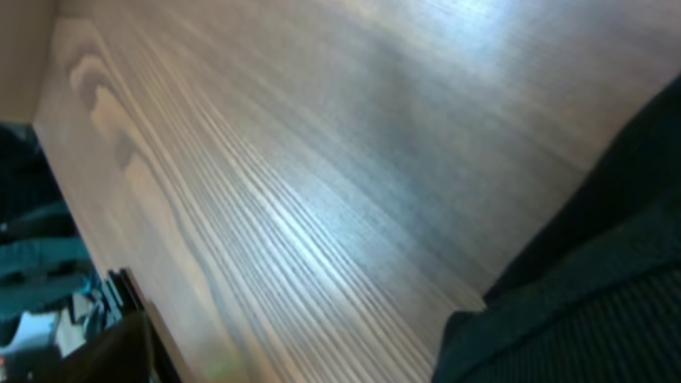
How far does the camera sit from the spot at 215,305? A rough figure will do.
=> 38 centimeters.
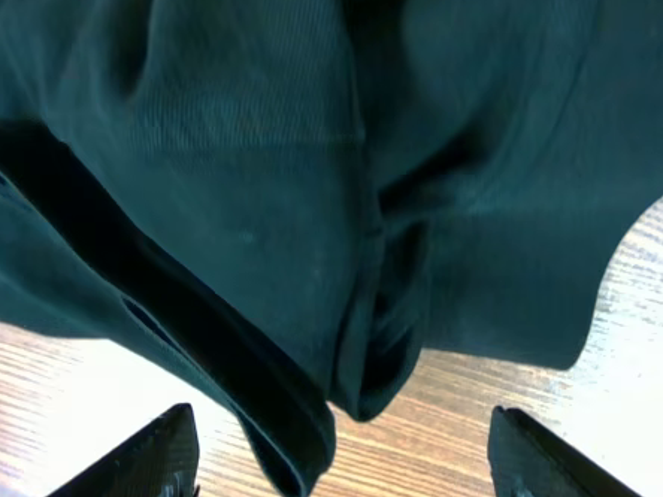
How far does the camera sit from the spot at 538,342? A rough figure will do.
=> 18 centimeters.
